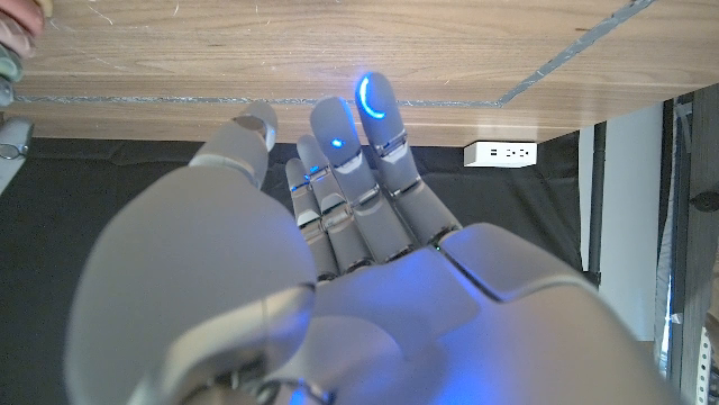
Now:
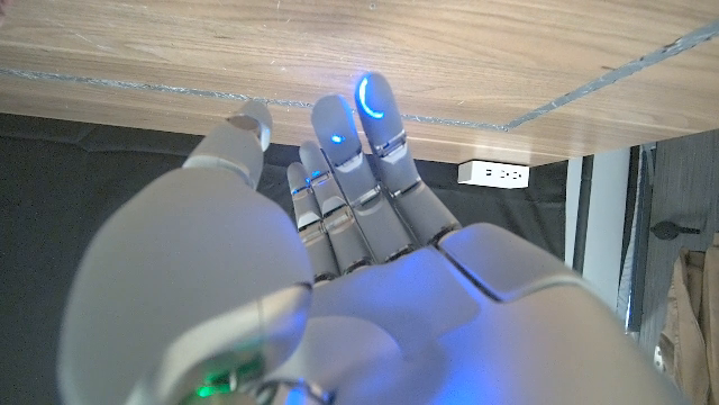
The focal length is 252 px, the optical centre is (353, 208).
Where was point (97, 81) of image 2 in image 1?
[118, 99]
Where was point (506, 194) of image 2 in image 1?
[514, 173]
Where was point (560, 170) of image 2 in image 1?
[571, 143]
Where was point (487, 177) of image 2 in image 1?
[492, 157]
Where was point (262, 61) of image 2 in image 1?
[254, 63]
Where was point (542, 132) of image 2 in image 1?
[539, 104]
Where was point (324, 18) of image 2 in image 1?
[298, 16]
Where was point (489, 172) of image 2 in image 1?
[494, 152]
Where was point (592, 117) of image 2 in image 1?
[584, 82]
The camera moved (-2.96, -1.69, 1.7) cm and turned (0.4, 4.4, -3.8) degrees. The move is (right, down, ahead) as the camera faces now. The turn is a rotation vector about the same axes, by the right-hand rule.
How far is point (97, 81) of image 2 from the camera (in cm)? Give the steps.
Same point in image 1: (118, 99)
Lens distortion: small, but non-square pixels can throw off triangulation
Depth ≈ 35.2 cm
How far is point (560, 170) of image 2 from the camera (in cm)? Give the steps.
Same point in image 1: (571, 143)
Lens distortion: small
With the camera's turn undone = (571, 143) rotated by (-0.4, -4.4, 3.8) degrees = (542, 162)
Shift in x = 542 - 560 = -18 px
Pixels from centre = 542 - 353 = 189 px
Depth = (focal length × move right - pixels from centre × move ahead) / shift = (252 × (-2.96) - 189 × 1.7) / (-18) = (-745.92 - 321.3) / (-18) = -1067.22 / (-18) = 59.3 cm
